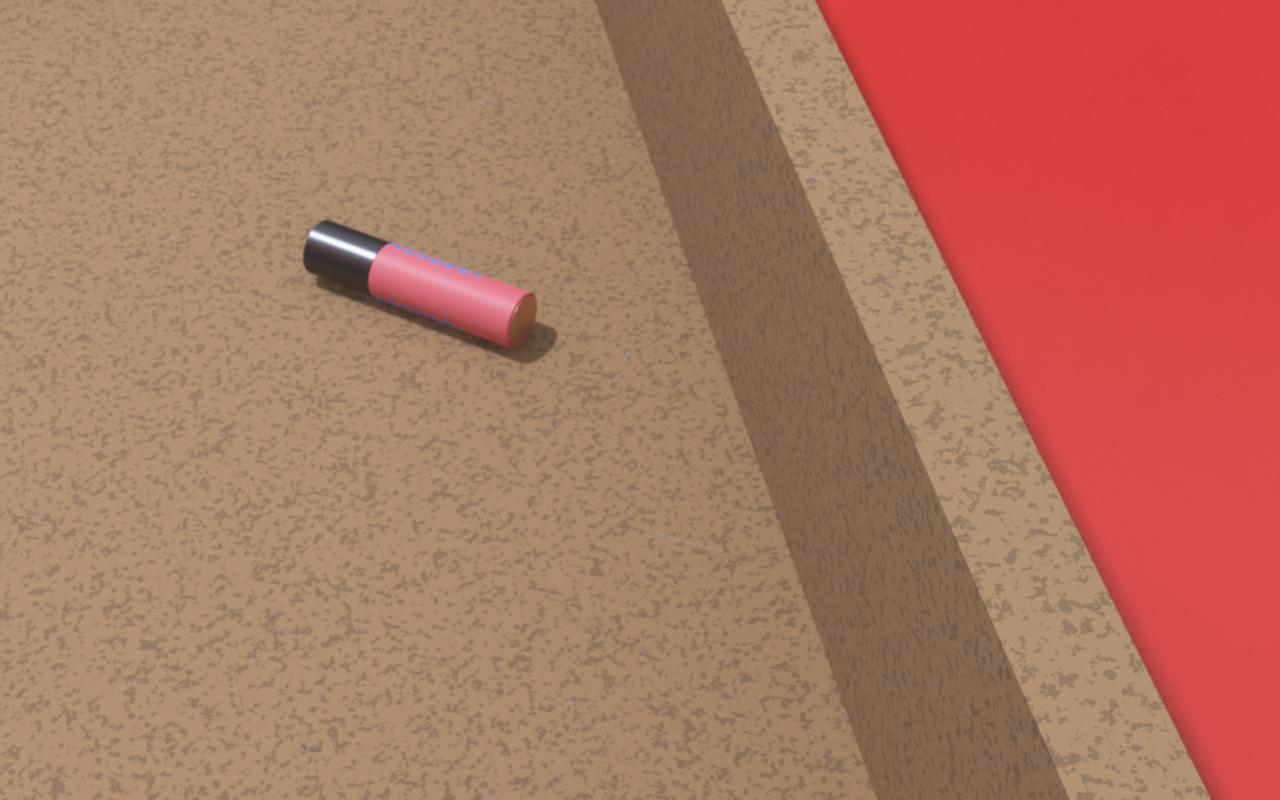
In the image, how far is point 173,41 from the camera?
404 millimetres

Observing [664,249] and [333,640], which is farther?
[664,249]

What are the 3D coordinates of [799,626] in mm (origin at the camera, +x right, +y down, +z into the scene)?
(25, 35, 293)

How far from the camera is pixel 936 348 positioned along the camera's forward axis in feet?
0.763

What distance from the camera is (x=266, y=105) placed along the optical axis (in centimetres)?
38.7

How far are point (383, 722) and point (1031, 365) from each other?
0.434 feet

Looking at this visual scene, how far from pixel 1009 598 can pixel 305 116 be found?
22.4cm

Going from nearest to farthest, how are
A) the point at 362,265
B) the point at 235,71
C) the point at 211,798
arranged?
the point at 211,798
the point at 362,265
the point at 235,71

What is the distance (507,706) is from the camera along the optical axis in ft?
0.930

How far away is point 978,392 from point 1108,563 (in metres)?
0.089

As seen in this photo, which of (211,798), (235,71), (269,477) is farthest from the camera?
(235,71)

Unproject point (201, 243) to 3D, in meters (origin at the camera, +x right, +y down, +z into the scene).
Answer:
(-0.083, -0.030, 0.358)

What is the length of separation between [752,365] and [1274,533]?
0.090 metres

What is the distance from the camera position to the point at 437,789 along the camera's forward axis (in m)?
0.274

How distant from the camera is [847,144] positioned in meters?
0.261

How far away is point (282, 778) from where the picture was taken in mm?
275

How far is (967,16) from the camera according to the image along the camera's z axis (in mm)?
411

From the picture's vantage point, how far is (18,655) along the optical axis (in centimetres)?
29.1

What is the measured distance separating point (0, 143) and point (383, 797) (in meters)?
0.178

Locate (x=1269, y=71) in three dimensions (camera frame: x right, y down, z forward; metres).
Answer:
(0.132, -0.069, 0.395)

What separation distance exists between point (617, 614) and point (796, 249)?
0.068 meters

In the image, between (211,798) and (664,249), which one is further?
(664,249)
